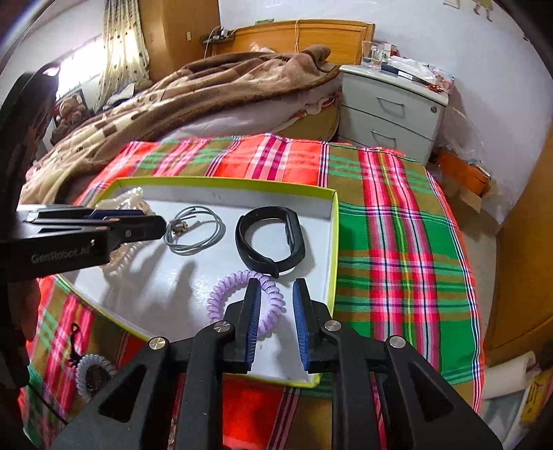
Query: After a horizontal flip of this frame, like a selfie preview, where would the plaid cloth at (406, 280) appear: left or right?
Result: left
Query: Reading the photo right to left like a line of Arabic text, do you come to the plaid cloth at (406, 280) before or after the photo's centre?
Result: before
